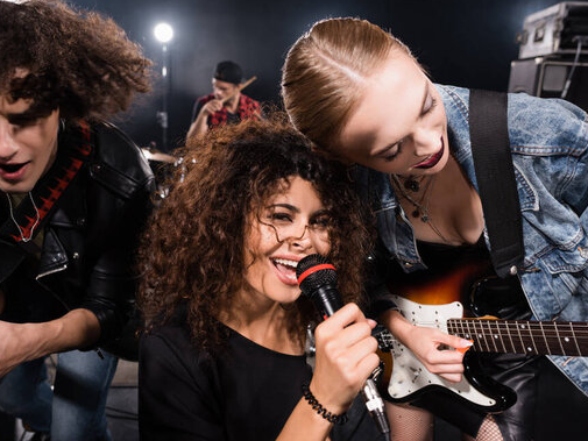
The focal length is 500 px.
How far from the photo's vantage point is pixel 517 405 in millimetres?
1697

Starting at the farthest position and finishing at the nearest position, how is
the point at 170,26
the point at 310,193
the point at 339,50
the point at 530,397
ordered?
the point at 170,26, the point at 530,397, the point at 310,193, the point at 339,50

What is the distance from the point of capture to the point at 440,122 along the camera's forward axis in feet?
4.22

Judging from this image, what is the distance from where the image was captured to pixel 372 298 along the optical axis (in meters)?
1.89

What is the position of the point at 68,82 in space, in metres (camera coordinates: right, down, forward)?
(-0.69, -0.42, 1.50)

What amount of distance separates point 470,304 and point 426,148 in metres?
0.74

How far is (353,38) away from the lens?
120 centimetres

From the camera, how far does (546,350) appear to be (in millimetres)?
1534

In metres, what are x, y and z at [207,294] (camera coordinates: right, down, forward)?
(-0.26, 0.23, 1.51)

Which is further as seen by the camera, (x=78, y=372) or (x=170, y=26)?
(x=170, y=26)

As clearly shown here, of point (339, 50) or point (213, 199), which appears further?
point (213, 199)

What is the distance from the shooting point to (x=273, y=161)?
4.80 feet

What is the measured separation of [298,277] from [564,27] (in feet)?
9.05

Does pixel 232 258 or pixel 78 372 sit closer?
pixel 232 258

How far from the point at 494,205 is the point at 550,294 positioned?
35cm

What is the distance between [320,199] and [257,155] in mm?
237

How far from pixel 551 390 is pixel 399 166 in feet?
7.01

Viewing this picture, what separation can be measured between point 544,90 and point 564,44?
28cm

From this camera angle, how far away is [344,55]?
118 cm

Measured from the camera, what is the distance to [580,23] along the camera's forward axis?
2.97 m

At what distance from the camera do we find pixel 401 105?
1160mm

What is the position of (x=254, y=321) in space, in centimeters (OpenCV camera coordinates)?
(-12, 31, 154)

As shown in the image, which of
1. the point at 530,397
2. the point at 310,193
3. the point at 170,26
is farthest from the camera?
the point at 170,26
